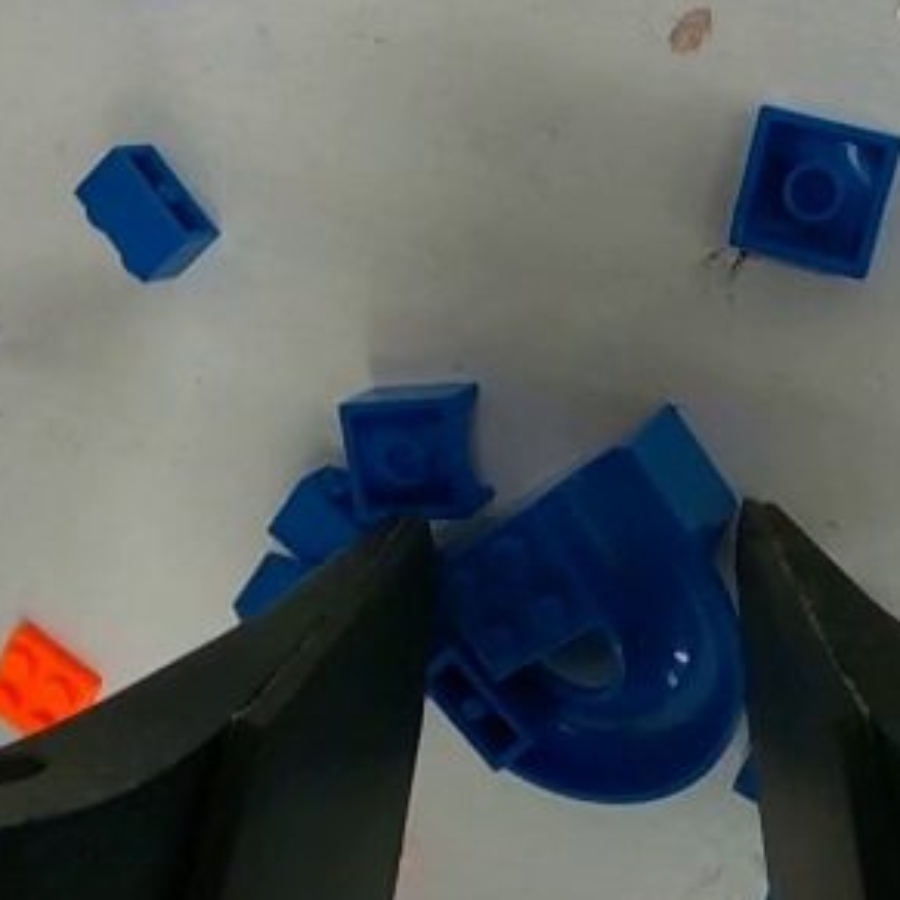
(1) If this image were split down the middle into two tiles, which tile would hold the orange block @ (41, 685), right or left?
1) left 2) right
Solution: 1
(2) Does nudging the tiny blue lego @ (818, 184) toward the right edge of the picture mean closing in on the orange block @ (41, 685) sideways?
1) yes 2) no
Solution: 2
